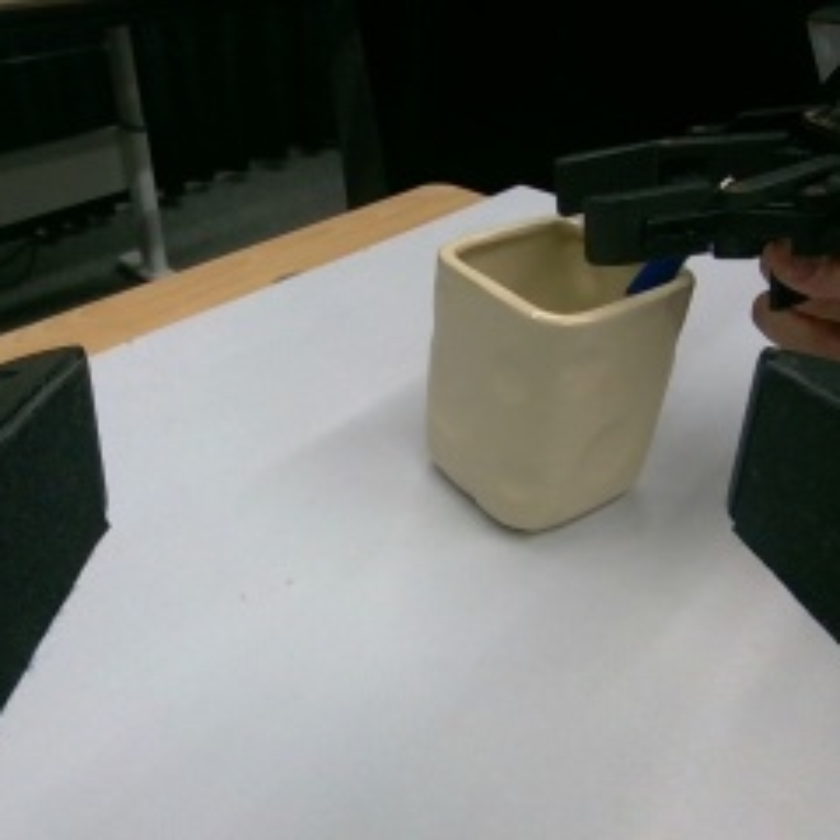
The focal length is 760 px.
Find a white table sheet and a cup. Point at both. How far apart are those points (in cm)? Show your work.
White table sheet: at (341, 666), depth: about 27.7 cm
Cup: at (551, 344), depth: about 26.8 cm
Offset across the image: about 13.8 cm
Depth offset = 27.7 - 26.8 = 0.9 cm
Total distance = sqrt(offset across the image^2 + depth offset^2) = sqrt(13.8^2 + 0.9^2) = 13.8 cm
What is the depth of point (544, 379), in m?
0.277
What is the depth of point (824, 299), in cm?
27.8
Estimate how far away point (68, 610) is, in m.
0.298
